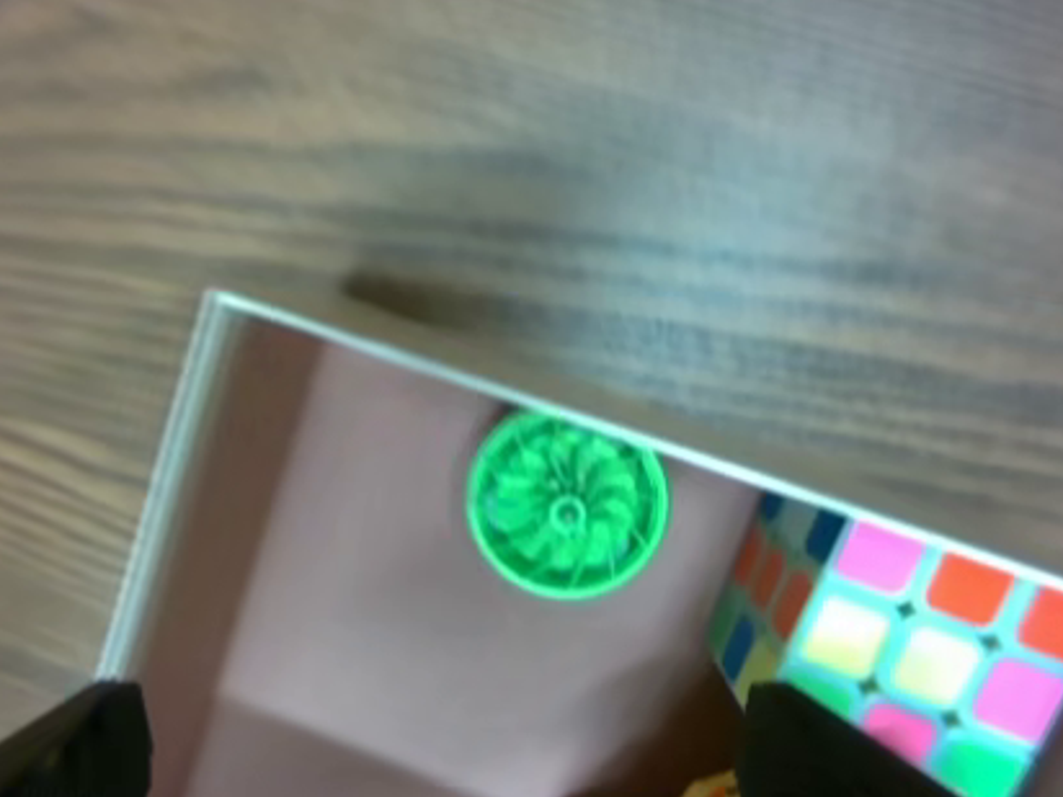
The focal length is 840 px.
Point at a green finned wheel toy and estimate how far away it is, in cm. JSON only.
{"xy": [566, 493], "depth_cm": 21.4}
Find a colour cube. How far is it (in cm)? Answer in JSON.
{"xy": [937, 646], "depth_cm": 17.3}
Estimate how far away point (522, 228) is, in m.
0.230
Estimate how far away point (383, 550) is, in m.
0.245
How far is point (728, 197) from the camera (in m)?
0.222
